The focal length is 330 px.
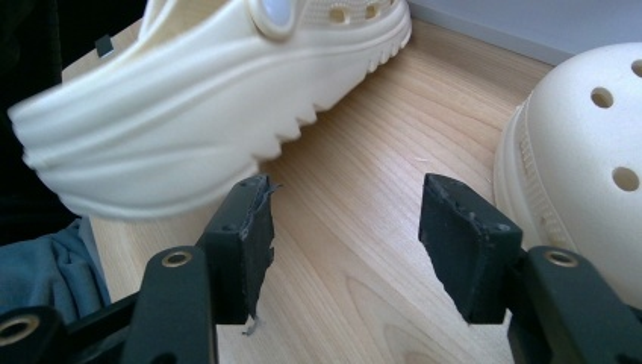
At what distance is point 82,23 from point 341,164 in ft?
1.434

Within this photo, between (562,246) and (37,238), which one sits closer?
(562,246)

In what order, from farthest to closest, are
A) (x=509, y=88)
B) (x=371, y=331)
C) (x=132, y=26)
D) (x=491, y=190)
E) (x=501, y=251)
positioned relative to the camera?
(x=132, y=26)
(x=509, y=88)
(x=491, y=190)
(x=371, y=331)
(x=501, y=251)

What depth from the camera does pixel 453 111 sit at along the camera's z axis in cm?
21.6

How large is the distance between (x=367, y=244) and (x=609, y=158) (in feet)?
0.367

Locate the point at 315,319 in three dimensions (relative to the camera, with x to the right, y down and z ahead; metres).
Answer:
(-0.002, 0.072, 0.171)

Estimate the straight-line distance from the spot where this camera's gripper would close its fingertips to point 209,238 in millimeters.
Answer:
54

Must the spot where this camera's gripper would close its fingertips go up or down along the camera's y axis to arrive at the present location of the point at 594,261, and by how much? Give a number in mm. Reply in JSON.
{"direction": "down", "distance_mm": 19}

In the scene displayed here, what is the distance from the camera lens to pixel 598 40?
0.200m

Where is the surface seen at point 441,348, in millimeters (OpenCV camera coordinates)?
(55, 76, 149)

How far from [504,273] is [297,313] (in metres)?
0.127

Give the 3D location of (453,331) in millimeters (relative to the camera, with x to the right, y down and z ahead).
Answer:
(61, 69, 151)

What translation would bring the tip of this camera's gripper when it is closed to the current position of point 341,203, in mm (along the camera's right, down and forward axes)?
(4, 7, 90)

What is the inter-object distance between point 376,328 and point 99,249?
0.207 m

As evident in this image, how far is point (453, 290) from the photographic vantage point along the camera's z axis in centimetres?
8.2

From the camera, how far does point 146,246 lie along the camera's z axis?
229mm

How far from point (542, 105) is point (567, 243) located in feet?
0.187

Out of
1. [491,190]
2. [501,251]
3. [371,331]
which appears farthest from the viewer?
[491,190]

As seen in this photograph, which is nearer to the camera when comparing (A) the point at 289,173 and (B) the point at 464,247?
(B) the point at 464,247

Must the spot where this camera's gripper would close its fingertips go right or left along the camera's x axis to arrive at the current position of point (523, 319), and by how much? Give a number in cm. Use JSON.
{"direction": "right", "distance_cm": 3.3}

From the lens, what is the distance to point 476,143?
0.652 feet

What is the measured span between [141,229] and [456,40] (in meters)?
0.274

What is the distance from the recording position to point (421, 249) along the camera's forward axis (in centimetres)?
17.5

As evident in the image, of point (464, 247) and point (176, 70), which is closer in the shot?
point (464, 247)

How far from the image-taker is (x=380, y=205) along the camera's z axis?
0.639 feet

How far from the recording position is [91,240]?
249 mm

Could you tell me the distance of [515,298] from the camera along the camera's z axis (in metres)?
0.069
